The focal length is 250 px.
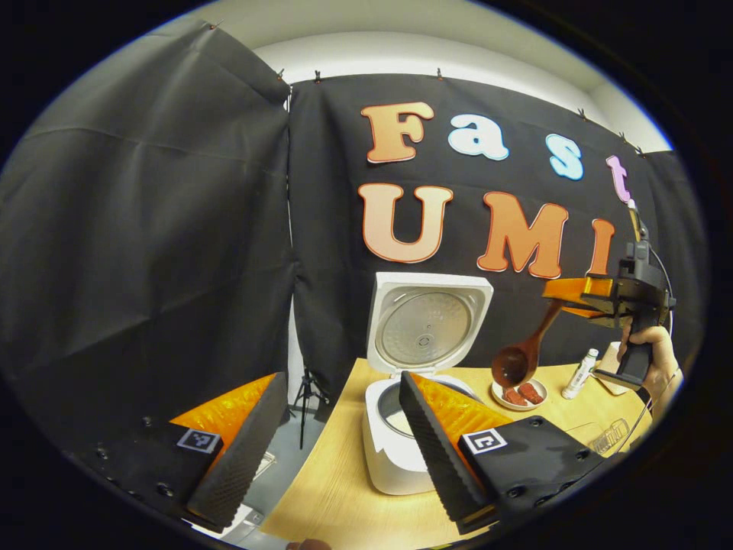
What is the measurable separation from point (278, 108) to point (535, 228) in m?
1.112

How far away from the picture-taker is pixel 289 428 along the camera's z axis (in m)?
1.089

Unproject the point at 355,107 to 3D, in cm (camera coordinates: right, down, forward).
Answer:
(-2.2, -77.0, 76.5)

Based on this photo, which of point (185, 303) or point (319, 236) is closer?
point (185, 303)

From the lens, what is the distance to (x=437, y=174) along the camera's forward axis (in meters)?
0.765

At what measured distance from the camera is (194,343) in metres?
0.456

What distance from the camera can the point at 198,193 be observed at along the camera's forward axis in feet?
1.438

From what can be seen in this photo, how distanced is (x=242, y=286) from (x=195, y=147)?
1.528 feet

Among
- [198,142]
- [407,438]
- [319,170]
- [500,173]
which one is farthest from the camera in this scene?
[319,170]

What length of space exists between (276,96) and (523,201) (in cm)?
105.4

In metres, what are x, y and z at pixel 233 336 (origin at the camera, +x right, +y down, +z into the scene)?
(-0.381, 0.205, 0.608)

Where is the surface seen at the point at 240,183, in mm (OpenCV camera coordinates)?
(-357, -301, 587)

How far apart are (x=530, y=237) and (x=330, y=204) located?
764mm

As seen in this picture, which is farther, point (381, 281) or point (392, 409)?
point (392, 409)

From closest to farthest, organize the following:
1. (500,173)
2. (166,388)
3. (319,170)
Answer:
1. (166,388)
2. (500,173)
3. (319,170)

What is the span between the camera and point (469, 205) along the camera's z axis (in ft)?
2.491

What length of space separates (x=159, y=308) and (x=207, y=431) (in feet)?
1.499

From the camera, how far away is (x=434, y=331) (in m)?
0.459

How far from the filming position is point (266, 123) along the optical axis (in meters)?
0.662

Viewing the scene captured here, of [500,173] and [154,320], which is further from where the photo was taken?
[500,173]

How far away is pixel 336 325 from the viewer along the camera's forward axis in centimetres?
101.0

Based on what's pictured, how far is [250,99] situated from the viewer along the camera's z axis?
54.4 centimetres

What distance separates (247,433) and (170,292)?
0.478 metres
